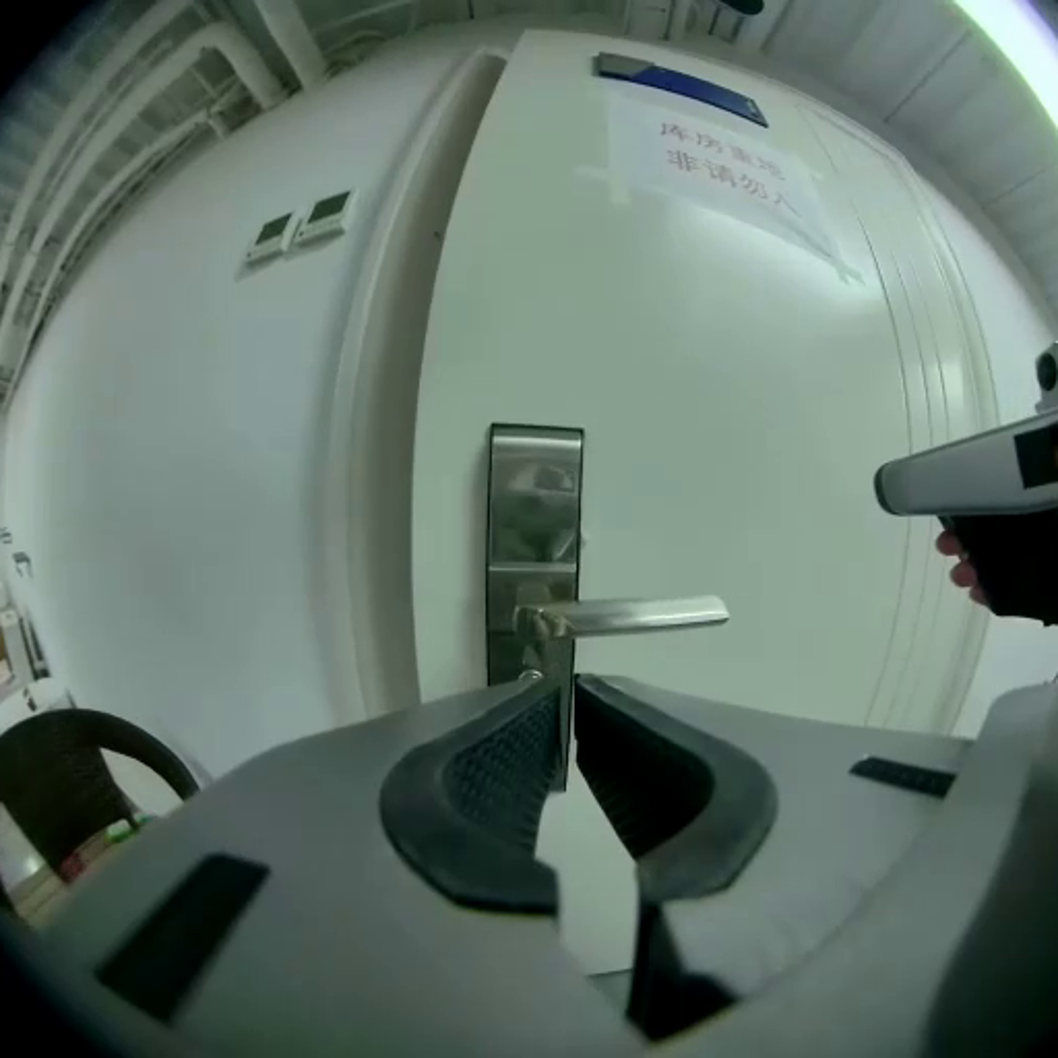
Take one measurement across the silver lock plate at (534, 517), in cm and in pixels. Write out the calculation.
Physical size ~ 6.7 cm
Edges: (487, 553), (579, 556)
Size in the image = sqrt((579 - 487)**2 + (556 - 553)**2) = 92 px
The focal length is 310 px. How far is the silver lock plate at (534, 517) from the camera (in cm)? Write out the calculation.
Distance from the camera = focal length * physical size / size in the image = 310 * 6.7 / 92 = 22.6 cm
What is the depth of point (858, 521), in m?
0.274
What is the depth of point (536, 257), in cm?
21.9
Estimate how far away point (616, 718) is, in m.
0.081
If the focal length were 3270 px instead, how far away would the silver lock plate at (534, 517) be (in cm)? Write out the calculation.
Distance from the camera = focal length * physical size / size in the image = 3270 * 6.7 / 92 = 238.1 cm
